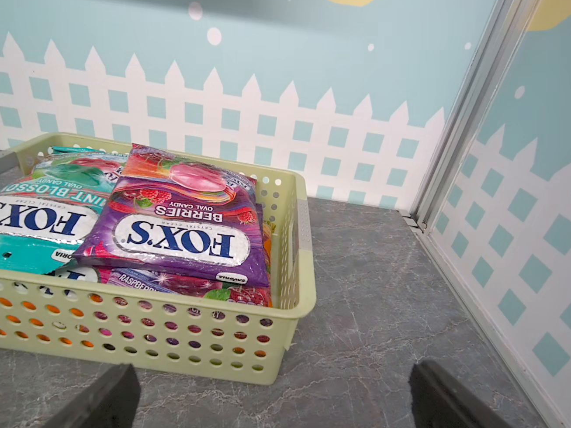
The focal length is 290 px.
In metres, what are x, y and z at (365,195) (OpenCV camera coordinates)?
(0.148, -0.032, 0.560)

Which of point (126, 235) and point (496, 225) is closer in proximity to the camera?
point (126, 235)

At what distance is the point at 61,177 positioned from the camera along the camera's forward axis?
9.95 inches

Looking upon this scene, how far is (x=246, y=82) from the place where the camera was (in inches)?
18.34

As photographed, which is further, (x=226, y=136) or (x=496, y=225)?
(x=226, y=136)

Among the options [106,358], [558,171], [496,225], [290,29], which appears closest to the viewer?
[106,358]

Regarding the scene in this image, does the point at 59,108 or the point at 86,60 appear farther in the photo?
the point at 59,108

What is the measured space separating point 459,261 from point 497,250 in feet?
0.240

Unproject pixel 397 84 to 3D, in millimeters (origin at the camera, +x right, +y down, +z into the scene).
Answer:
(176, -190, 476)

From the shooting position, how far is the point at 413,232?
479mm

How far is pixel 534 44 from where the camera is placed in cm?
39.2

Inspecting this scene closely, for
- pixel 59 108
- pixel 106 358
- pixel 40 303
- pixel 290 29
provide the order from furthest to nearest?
pixel 59 108 > pixel 290 29 > pixel 106 358 > pixel 40 303

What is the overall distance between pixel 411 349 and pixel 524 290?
187mm

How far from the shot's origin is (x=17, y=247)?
205 millimetres

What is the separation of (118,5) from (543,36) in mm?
563

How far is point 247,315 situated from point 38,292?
0.432ft

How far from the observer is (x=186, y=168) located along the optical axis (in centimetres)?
27.9

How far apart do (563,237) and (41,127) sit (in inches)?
29.25

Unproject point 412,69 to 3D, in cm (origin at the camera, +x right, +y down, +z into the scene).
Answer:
(19.4, -20.7, 46.7)

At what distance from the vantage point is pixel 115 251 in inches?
7.76

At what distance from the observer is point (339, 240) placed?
1.324 feet

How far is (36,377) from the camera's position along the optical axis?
0.196 metres

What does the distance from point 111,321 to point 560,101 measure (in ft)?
1.598
